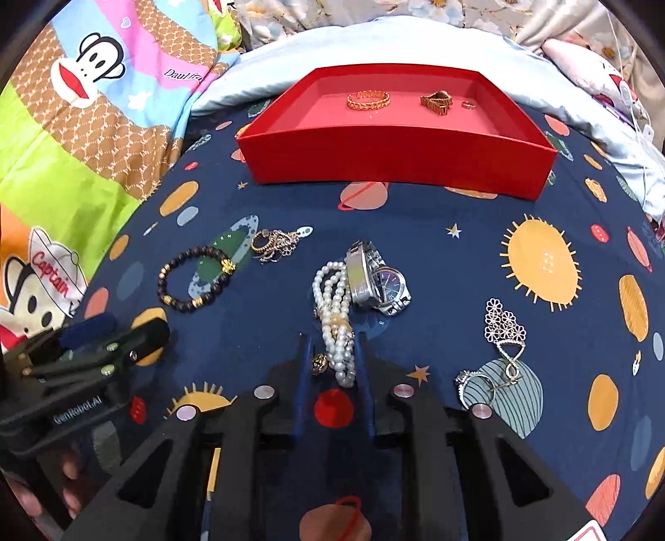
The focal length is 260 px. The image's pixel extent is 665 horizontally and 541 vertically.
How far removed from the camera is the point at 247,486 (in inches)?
1.49

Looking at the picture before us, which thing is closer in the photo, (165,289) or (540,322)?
(540,322)

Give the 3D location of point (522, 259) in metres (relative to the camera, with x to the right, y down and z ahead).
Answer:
(0.120, -0.013, 0.132)

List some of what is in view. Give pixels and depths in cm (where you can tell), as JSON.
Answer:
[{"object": "pearl bracelet", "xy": [334, 316]}, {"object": "navy planet-print cloth", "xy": [436, 207], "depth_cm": 16.4}, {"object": "silver flower-cluster pendant", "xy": [503, 326], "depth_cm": 11.6}, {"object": "red tray", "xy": [395, 158], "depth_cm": 16.1}, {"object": "gold braided band", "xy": [368, 100]}, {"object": "tiny ring", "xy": [468, 104]}]

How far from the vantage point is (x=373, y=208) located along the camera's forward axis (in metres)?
0.173

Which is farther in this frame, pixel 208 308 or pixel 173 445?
pixel 208 308

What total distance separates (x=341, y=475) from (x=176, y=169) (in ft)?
1.255

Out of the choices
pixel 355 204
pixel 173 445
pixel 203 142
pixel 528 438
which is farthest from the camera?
pixel 203 142

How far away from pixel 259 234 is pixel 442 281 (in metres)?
0.126

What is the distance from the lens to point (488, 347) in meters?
0.113

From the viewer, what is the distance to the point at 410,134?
14.1cm

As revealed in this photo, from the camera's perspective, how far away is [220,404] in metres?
0.120

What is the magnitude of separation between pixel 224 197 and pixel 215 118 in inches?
12.44

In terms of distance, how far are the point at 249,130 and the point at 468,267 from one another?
7.62 inches

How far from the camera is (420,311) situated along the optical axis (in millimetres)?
130

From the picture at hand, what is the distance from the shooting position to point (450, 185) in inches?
6.63

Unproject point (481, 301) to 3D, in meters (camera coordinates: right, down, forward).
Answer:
(0.082, 0.012, 0.126)

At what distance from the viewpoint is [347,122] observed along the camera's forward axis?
0.250 m
